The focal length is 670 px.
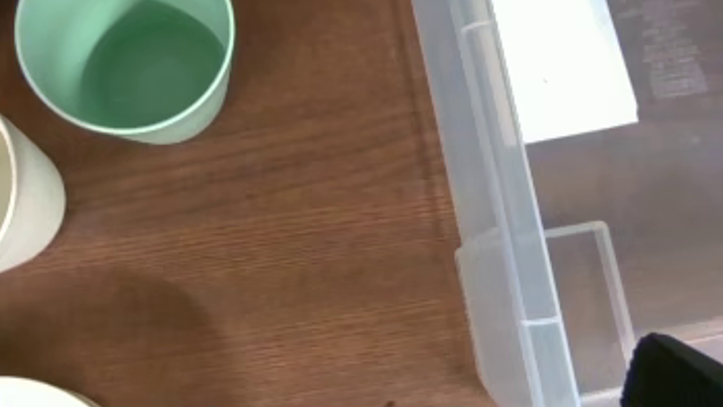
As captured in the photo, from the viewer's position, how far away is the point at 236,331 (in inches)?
11.95

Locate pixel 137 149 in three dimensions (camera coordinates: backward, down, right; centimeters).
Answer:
(-30.6, -2.5, -10.5)

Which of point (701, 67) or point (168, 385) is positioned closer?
point (168, 385)

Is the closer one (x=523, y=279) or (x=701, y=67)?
(x=523, y=279)

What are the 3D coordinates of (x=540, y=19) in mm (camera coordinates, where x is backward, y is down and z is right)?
(-325, -89, 86)

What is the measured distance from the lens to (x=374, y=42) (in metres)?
0.321

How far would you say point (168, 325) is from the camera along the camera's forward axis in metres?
0.301

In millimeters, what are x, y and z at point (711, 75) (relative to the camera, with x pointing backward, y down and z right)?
(-334, -63, 170)

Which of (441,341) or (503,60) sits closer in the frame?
(503,60)

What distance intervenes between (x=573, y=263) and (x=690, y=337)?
6.3cm

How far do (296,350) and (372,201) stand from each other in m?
0.075

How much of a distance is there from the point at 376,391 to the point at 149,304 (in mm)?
108

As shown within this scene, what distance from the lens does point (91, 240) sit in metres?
0.300

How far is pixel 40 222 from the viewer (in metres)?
0.256

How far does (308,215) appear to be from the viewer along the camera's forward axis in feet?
1.020

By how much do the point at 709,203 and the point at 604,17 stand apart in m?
0.101

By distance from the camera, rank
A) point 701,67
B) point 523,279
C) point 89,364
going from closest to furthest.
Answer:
point 523,279
point 89,364
point 701,67

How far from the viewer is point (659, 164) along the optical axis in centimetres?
32.8

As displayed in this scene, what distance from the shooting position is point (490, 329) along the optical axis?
0.954ft

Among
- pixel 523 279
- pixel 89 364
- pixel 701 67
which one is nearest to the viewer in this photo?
pixel 523 279

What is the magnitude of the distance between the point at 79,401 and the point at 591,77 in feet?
0.866

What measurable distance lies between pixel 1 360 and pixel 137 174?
10.0cm

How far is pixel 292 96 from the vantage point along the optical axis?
12.40 inches
